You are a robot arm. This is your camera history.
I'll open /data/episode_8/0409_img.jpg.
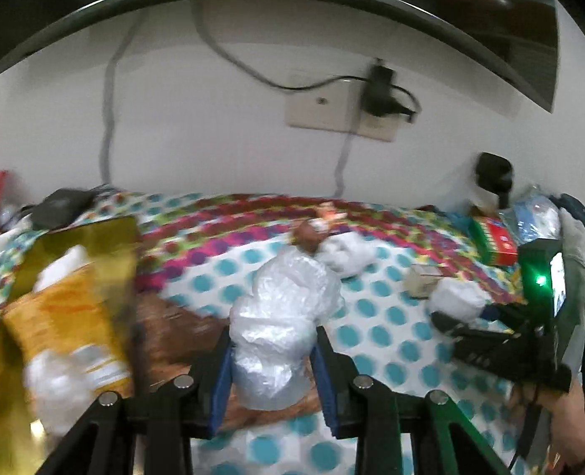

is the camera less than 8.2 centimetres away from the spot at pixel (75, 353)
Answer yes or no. No.
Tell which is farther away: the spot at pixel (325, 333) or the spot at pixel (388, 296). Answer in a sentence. It's the spot at pixel (388, 296).
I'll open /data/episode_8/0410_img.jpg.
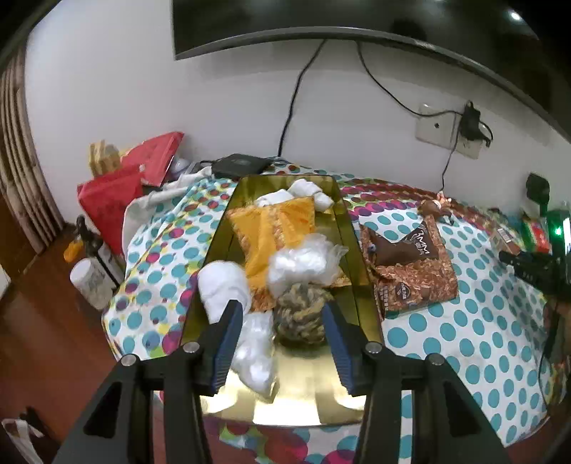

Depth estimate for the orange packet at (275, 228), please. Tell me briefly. About 24.0 centimetres from the camera.
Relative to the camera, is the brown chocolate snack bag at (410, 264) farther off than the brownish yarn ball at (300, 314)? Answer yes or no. Yes.
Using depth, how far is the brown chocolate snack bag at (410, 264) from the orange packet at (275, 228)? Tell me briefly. Somewhere around 15.8 centimetres.
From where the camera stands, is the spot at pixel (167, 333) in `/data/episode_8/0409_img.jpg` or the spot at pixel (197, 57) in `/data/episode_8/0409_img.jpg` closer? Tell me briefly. The spot at pixel (167, 333) in `/data/episode_8/0409_img.jpg`, it seems.
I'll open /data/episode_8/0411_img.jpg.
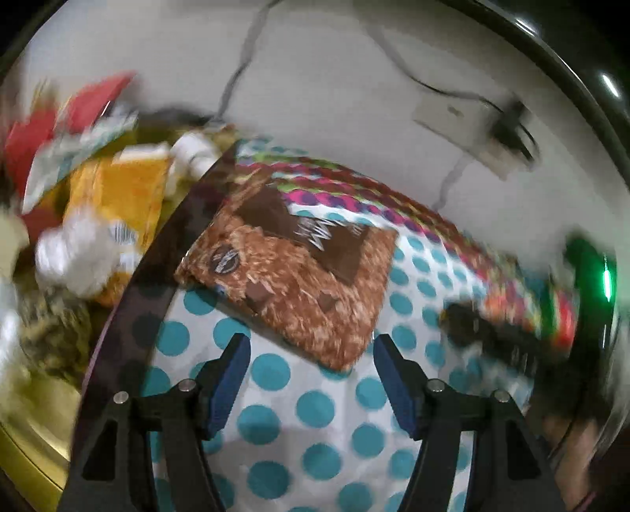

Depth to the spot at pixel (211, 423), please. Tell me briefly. Around 6.2 centimetres.
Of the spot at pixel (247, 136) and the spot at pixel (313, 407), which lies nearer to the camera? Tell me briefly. The spot at pixel (313, 407), it seems.
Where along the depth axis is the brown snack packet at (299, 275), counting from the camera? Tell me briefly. Estimated at 14.3 centimetres.
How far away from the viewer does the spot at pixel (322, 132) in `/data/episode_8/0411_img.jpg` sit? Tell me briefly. Looks like 32.8 centimetres.
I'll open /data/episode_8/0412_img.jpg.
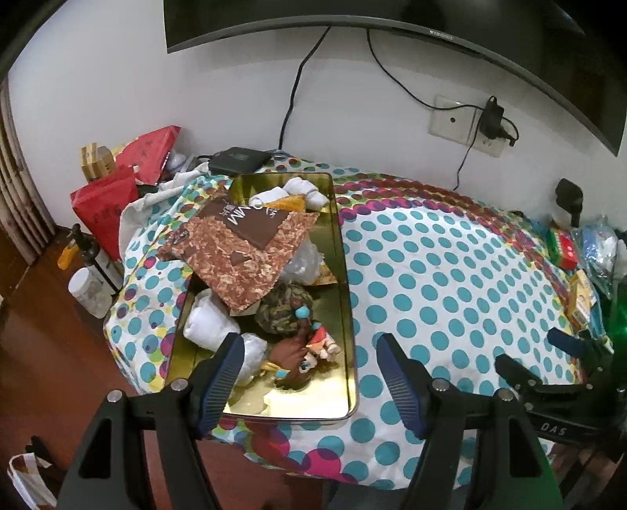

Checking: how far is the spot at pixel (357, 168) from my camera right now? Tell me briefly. Estimated at 48.2 centimetres.
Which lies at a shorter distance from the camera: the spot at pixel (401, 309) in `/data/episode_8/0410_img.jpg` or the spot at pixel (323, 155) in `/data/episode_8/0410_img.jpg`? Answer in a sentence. The spot at pixel (401, 309) in `/data/episode_8/0410_img.jpg` is the nearer one.
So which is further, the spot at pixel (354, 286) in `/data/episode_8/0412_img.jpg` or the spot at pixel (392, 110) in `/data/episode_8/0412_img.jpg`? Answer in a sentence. The spot at pixel (392, 110) in `/data/episode_8/0412_img.jpg` is the more distant one.
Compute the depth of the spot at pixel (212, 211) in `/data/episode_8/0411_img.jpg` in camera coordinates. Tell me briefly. Approximately 19.6 centimetres.
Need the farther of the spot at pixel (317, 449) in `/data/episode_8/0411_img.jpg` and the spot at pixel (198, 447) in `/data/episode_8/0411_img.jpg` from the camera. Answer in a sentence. The spot at pixel (317, 449) in `/data/episode_8/0411_img.jpg` is the more distant one.
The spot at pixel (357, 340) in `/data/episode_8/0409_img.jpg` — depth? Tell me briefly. Looks like 22.0 centimetres.
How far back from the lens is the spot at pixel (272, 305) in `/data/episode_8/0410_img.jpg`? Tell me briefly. Estimated at 21.7 centimetres.
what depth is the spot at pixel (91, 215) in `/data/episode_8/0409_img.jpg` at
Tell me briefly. Close to 31.1 centimetres.
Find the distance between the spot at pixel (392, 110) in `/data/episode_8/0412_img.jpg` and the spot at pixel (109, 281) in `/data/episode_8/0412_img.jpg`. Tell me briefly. Roughly 69.8 centimetres in a straight line.
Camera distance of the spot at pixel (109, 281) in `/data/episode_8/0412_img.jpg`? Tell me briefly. Looks like 40.6 centimetres.
